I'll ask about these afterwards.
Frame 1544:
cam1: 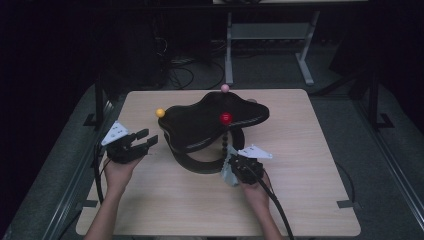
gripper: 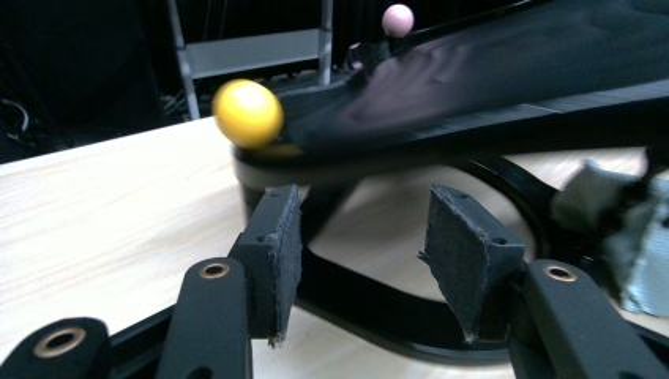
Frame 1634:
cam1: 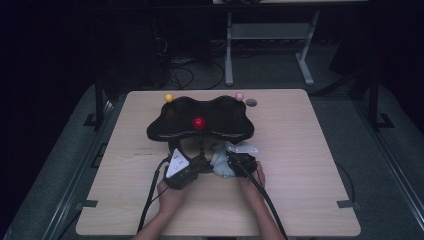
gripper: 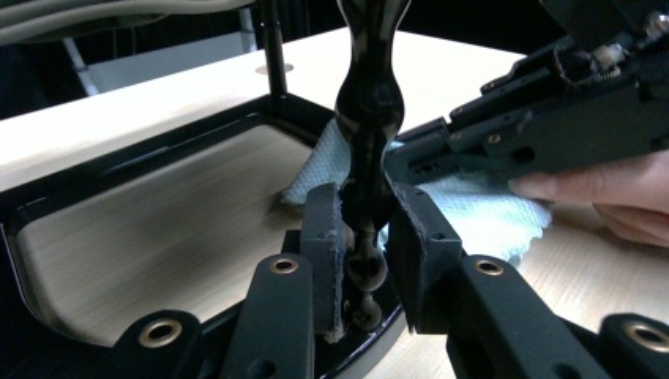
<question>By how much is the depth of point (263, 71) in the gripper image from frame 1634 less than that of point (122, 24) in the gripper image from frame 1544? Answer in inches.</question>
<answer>27.7</answer>
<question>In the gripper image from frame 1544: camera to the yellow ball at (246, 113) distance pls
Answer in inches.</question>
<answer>7.8</answer>
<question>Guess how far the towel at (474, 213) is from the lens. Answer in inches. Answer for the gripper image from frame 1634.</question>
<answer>7.1</answer>
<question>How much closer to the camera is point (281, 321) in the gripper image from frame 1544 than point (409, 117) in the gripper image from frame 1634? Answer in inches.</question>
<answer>9.5</answer>
